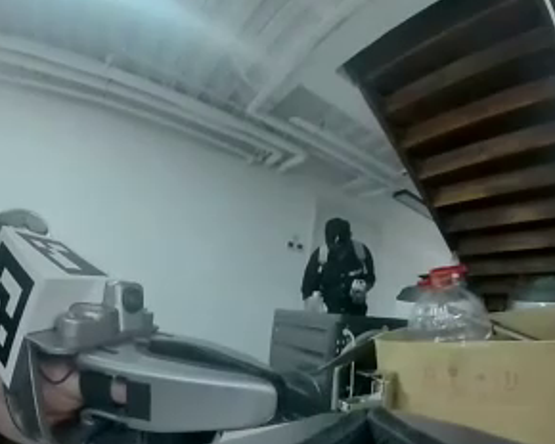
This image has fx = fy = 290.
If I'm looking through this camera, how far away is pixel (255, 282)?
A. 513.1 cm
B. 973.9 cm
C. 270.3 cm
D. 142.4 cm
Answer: C
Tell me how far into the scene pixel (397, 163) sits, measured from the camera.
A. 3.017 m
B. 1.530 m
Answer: A
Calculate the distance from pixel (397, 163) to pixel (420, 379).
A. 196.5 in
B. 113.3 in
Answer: B
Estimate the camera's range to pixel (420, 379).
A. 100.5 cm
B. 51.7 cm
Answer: B
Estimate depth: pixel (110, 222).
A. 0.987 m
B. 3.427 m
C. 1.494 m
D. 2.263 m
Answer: D
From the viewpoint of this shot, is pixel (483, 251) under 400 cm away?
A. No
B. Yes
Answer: B
